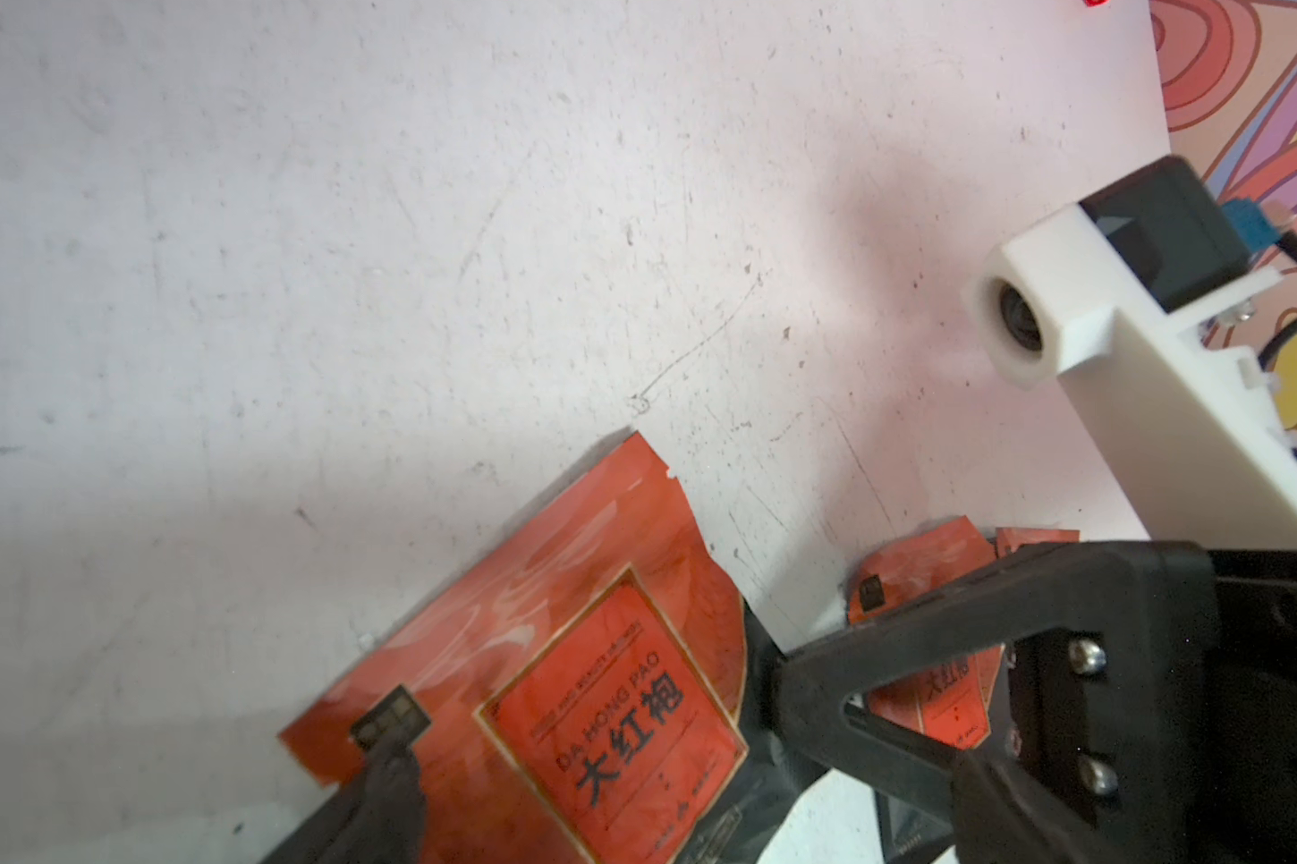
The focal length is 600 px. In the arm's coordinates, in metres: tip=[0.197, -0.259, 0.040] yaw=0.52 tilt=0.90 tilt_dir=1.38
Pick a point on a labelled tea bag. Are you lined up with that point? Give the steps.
Labelled tea bag: pixel (614, 753)
Going straight down, the gripper lands at: (601, 743)
Gap right in the image ≈ 0.002 m
Gap up in the image ≈ -0.002 m
Image right, in the arm's axes = (cos(yaw), sin(yaw)) = (cos(0.52), sin(0.52)) = (0.868, 0.497)
Image up, in the arm's axes = (-sin(yaw), cos(yaw)) = (-0.497, 0.868)
Move = gap right * image right + gap up * image up = 0.002 * (0.868, 0.497) + (-0.002) * (-0.497, 0.868) = (0.003, -0.001) m
Target = tip + move = (0.197, -0.259) + (0.003, -0.001) = (0.200, -0.260) m
Length of the move = sqrt(0.003^2 + (-0.001)^2) = 0.003 m
Lined up (within 0.02 m)? 0.003 < 0.02, so yes
